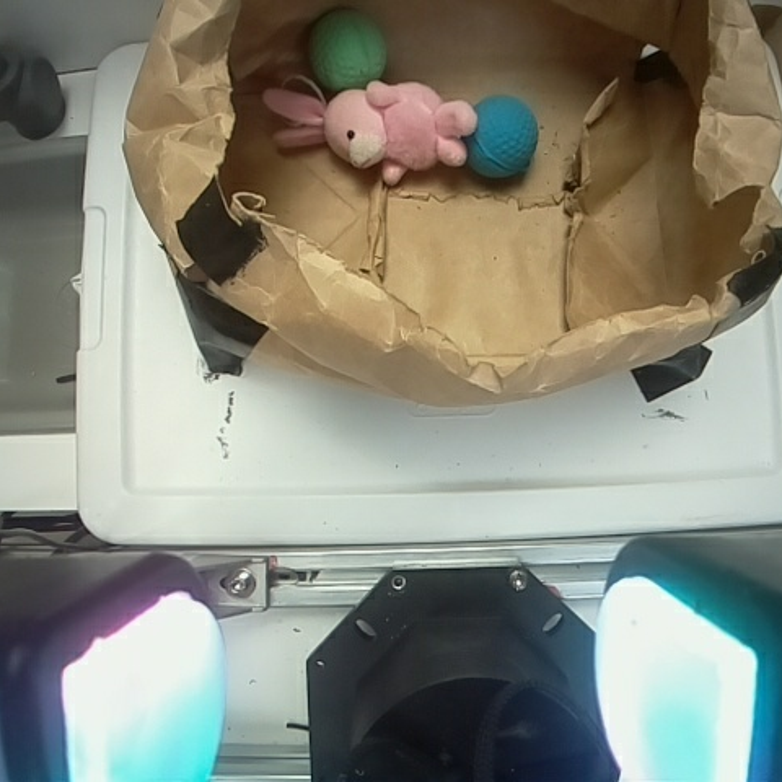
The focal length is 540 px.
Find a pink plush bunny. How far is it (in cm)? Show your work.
Pixel: (398, 126)
Opposite edges: (286, 129), (462, 136)
Size in the image = √((462 - 286)² + (136 - 129)²) = 176 px
Real size ≈ 9.6 cm
Depth = focal length · real size / size in the image = 540 · 9.6 / 176 = 29.5 cm
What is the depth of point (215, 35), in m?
0.196
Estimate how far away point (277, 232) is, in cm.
16.9
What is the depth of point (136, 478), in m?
0.291
